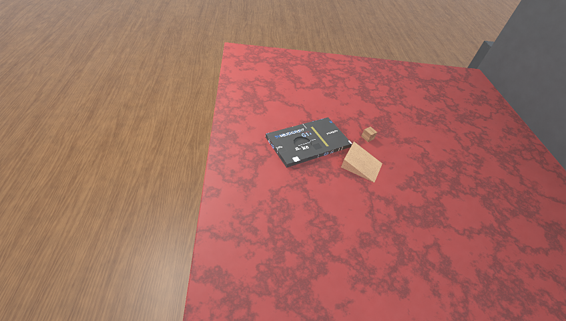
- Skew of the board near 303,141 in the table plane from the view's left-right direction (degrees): 29
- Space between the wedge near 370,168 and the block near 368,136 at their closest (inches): 2
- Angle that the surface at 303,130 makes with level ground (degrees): 0
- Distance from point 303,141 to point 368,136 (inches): 6
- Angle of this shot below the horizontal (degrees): 46
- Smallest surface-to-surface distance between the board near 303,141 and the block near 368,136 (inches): 2
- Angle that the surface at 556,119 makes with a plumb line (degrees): 0
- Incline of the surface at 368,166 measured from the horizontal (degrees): 18
